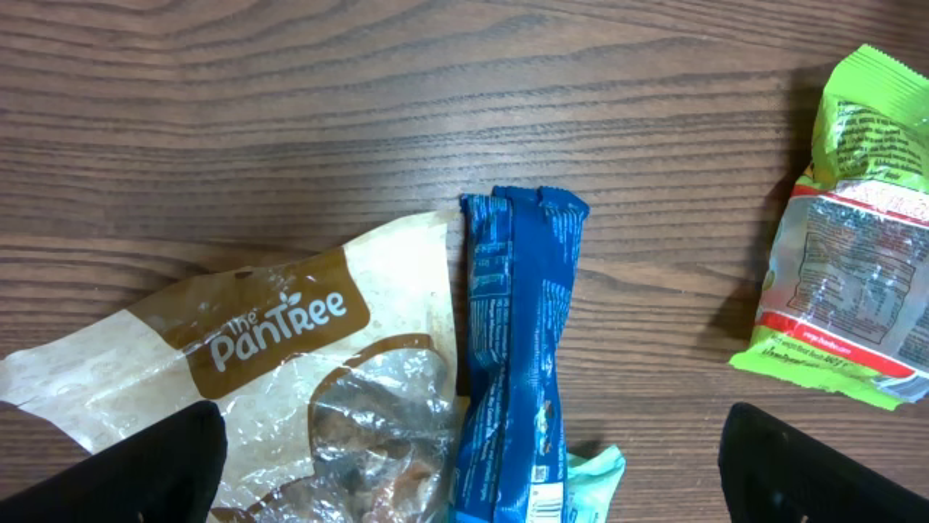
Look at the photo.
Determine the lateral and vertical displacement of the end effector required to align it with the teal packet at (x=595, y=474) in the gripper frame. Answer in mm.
The in-plane displacement from the gripper axis to the teal packet at (x=595, y=474) amounts to 65 mm to the right and 126 mm down.
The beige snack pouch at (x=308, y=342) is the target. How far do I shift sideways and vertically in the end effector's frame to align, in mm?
The sideways and vertical offset from the gripper's axis to the beige snack pouch at (x=308, y=342) is 62 mm to the left and 37 mm down.
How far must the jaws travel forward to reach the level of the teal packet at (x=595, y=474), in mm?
That'd be 94 mm.
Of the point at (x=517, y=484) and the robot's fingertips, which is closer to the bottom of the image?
The point at (x=517, y=484) is nearer the bottom of the image than the robot's fingertips.
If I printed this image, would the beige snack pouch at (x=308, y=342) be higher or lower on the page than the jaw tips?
The beige snack pouch at (x=308, y=342) is higher in the image.
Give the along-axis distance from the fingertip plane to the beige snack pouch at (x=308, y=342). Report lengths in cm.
8.2 cm ahead.
